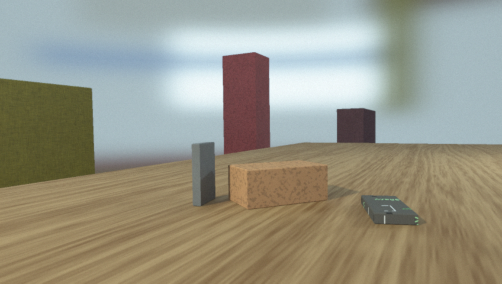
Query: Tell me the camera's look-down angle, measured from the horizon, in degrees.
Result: 3
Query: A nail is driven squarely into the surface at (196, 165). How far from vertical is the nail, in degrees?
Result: 90
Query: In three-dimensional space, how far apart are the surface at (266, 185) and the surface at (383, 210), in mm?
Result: 105
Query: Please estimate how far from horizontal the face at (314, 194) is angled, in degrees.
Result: 90
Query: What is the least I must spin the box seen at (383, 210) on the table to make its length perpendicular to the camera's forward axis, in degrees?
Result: 80
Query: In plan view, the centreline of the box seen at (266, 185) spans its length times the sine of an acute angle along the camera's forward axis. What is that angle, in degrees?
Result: 24
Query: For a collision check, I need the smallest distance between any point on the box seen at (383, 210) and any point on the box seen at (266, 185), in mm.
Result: 34
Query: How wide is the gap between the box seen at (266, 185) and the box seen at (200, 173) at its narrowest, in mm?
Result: 15
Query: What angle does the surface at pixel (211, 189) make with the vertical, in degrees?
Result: 0
